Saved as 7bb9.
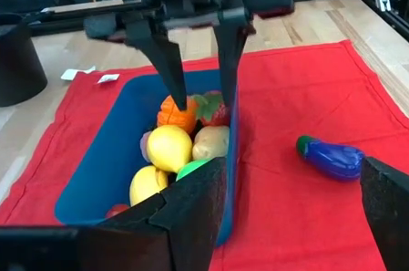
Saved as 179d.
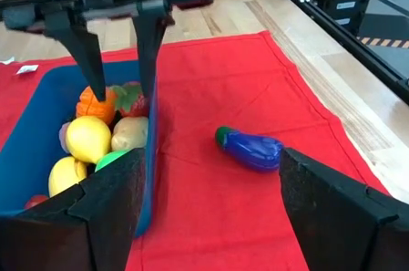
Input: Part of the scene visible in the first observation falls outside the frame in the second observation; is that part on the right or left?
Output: left
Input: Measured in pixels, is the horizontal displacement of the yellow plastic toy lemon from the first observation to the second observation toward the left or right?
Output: left
